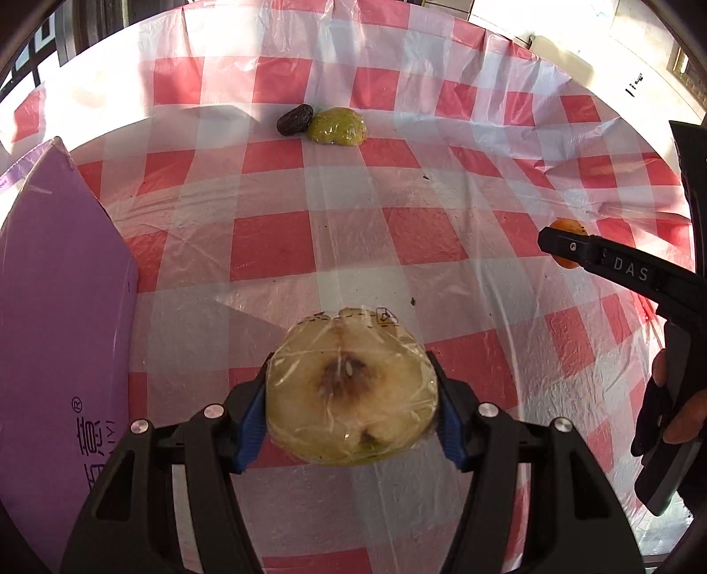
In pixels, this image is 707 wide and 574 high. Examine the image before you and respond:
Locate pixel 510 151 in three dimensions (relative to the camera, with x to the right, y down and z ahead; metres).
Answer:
(0.223, -0.197, 0.301)

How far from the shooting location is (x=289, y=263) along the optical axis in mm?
173

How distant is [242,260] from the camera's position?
0.556 ft

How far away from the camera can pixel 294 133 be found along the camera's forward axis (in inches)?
9.50

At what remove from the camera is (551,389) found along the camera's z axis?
0.491 ft

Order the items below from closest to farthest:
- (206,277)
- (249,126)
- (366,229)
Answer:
(206,277) → (366,229) → (249,126)

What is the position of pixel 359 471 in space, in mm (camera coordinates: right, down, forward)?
(4, 93, 118)

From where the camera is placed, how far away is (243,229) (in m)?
0.182

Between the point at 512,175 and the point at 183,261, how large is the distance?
1.176ft

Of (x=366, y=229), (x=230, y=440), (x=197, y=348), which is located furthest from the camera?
(x=366, y=229)

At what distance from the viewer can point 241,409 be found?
2.99 inches

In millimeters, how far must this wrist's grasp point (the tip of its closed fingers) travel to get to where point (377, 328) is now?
36

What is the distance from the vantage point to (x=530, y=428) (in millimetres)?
66

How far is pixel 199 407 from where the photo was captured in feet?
0.401

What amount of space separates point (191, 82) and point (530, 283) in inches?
14.53

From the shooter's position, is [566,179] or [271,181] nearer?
[271,181]

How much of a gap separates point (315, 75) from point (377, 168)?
130 millimetres

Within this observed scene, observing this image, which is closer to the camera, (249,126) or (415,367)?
(415,367)

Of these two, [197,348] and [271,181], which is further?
[271,181]

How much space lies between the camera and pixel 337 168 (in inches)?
8.94

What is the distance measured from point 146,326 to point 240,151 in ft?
0.612

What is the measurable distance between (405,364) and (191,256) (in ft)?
0.518

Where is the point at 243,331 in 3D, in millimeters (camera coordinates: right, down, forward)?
(-62, 23, 147)

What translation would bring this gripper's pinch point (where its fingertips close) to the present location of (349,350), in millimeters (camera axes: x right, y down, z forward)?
(-1, -13, -34)

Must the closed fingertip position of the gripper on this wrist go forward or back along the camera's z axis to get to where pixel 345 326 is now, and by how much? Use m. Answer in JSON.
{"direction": "back", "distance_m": 0.027}

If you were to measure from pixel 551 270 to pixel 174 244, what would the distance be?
1.053 ft

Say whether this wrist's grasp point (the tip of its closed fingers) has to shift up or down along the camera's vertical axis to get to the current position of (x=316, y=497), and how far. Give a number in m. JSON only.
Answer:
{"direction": "down", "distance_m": 0.071}
